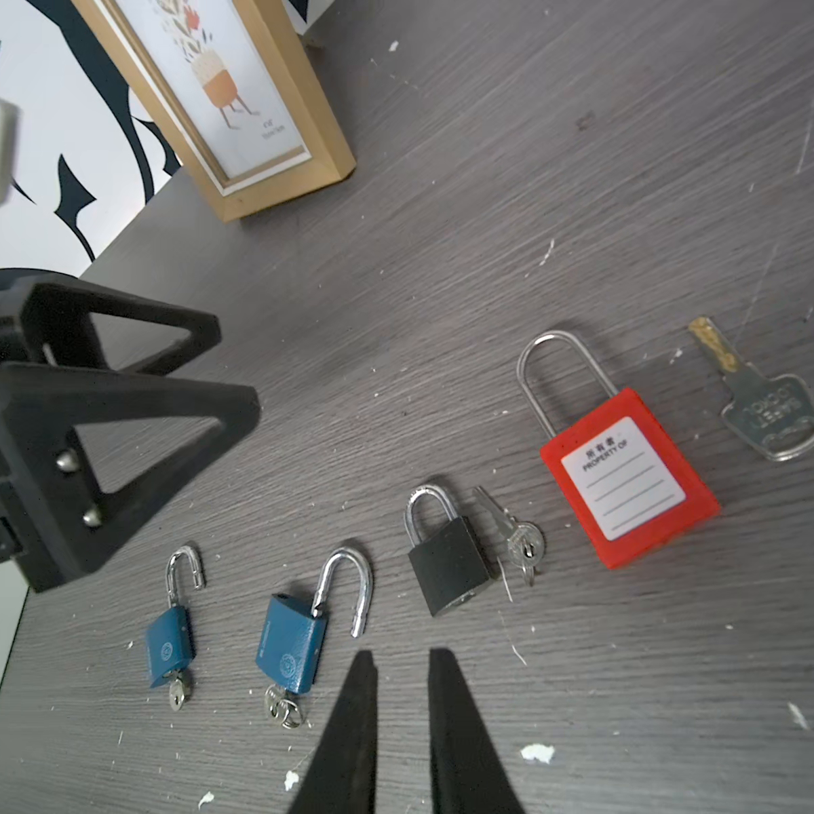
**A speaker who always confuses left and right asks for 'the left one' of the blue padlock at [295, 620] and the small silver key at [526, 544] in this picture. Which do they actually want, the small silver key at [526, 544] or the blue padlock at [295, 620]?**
The small silver key

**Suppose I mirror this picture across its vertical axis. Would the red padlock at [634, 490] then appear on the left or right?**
Left

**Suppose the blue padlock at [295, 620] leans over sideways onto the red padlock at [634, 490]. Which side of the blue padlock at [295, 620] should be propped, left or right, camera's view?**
Right

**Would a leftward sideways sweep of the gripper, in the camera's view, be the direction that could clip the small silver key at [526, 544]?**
No

